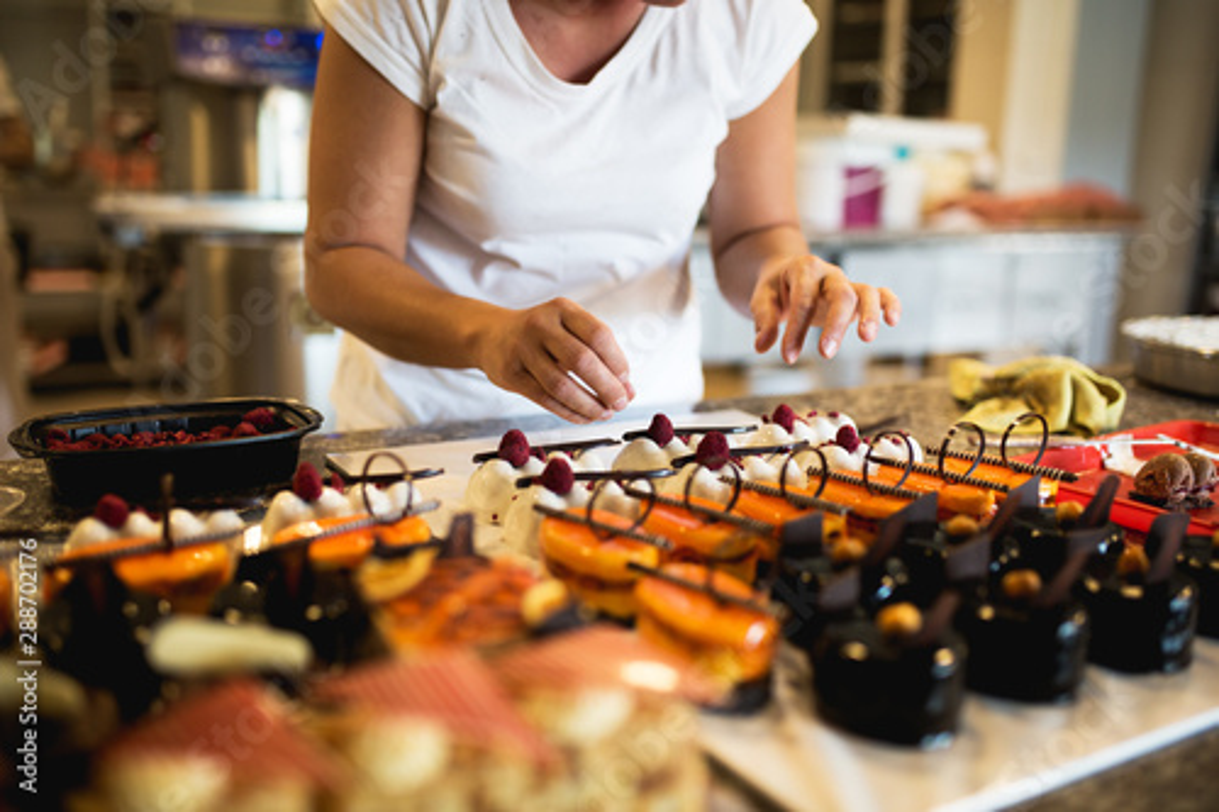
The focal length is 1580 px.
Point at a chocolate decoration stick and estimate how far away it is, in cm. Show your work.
Pixel: (698, 586)
Edges: (627, 562), (771, 613)
Size in the image = √((771 - 627)² + (613 - 562)²) = 153 px
True size ≈ 6.7 cm
Depth = focal length × true size / size in the image = 1580 × 6.7 / 153 = 69.2 cm
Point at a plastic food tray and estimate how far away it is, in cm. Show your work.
Pixel: (181, 462)
Edges: (18, 452), (320, 425)
Size in the image = √((320 - 18)² + (452 - 425)²) = 303 px
True size ≈ 17.3 cm
Depth = focal length × true size / size in the image = 1580 × 17.3 / 303 = 90.2 cm
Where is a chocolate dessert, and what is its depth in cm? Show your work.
Pixel: (893, 674)
Edges: (813, 683), (964, 666)
Size in the image = √((964 - 813)² + (683 - 666)²) = 152 px
True size ≈ 6.2 cm
Depth = focal length × true size / size in the image = 1580 × 6.2 / 152 = 64.4 cm
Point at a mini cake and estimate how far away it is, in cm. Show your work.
Pixel: (1144, 605)
Edges: (1127, 671), (1169, 513)
Size in the image = √((1169 - 1127)² + (671 - 513)²) = 163 px
True size ≈ 7.4 cm
Depth = focal length × true size / size in the image = 1580 × 7.4 / 163 = 71.7 cm
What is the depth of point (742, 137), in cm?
125.2
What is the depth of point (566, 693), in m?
0.575
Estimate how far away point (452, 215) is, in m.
1.141
